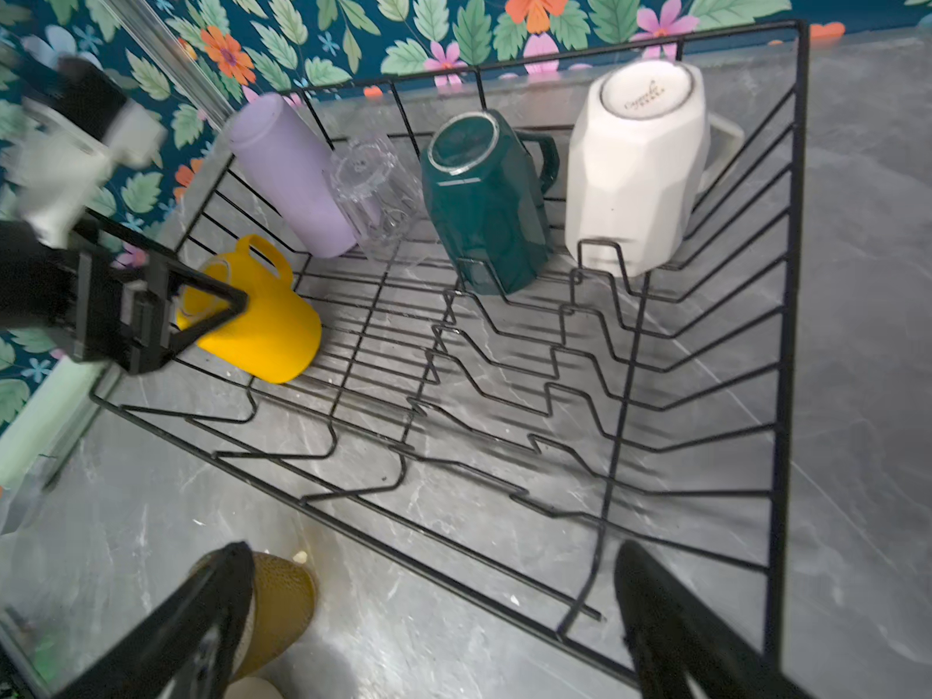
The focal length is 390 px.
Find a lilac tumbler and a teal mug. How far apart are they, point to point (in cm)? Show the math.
Lilac tumbler: pixel (283, 156), depth ≈ 33.2 cm
Teal mug: pixel (485, 205), depth ≈ 24.7 cm
Difference in the image plane ≈ 17.2 cm
Depth difference = 33.2 − 24.7 = 8.5 cm
Distance = √(difference in the image plane² + depth difference²) = √(17.2² + 8.5²) = 19.2 cm
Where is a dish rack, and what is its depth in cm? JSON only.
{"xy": [450, 382], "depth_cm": 33.9}
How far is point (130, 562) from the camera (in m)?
0.388
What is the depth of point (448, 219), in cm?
26.1
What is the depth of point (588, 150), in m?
0.228
